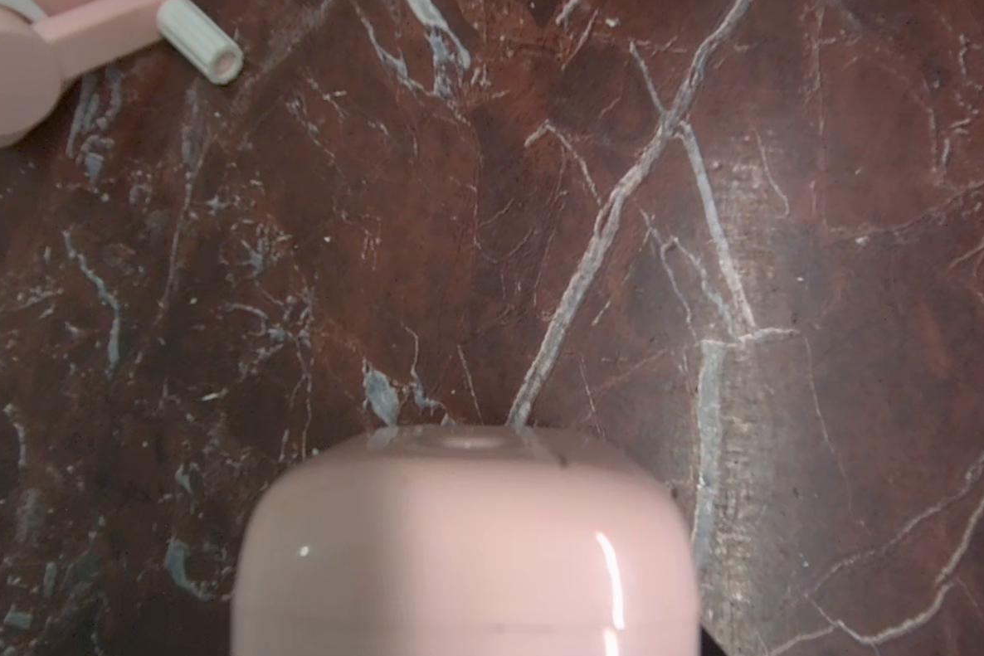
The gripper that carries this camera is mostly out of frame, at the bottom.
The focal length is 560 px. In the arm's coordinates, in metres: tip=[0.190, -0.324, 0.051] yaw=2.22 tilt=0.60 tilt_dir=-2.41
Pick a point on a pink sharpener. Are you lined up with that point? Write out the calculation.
Pink sharpener: at (463, 645)
Going straight down, the gripper lands at: (482, 634)
Error right in the image ~ 0.000 m
Error up in the image ~ 0.014 m
Image right, in the arm's axes = (cos(yaw), sin(yaw)) = (cos(2.22), sin(2.22)) = (-0.605, 0.797)
Image up, in the arm's axes = (-sin(yaw), cos(yaw)) = (-0.797, -0.605)
Move = error right * image right + error up * image up = 0.000 * (-0.605, 0.797) + 0.014 * (-0.797, -0.605) = (-0.011, -0.008) m
Goal = tip + move = (0.190, -0.324) + (-0.011, -0.008) = (0.179, -0.332) m
Distance to move = sqrt((-0.011)**2 + (-0.008)**2) = 0.014 m
Lined up (within 0.02 m)? 0.014 < 0.02, so yes
